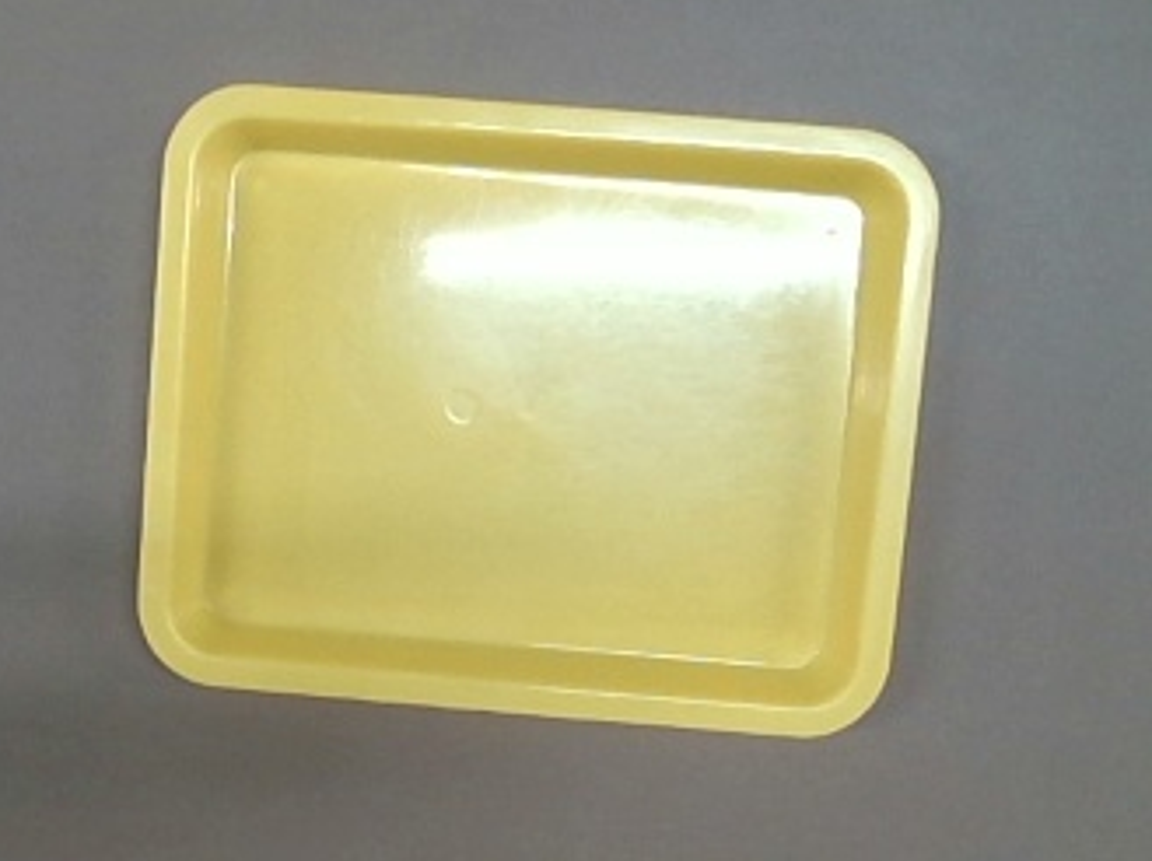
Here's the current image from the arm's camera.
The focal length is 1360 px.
(1) Please work out how wide the yellow tray is.
Solution: 33.1 cm
(2) Quick one: depth of the yellow tray?
Solution: 61.3 cm
